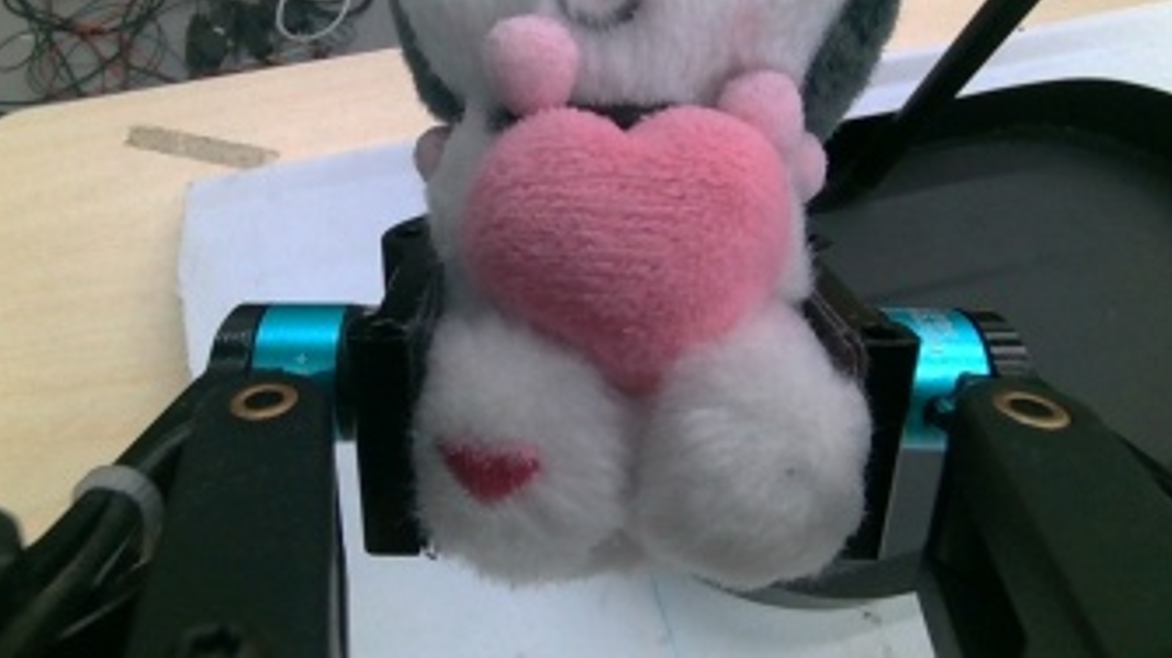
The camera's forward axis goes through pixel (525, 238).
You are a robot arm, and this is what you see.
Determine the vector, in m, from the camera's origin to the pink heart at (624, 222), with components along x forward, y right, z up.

(0.052, 0.007, 0.001)

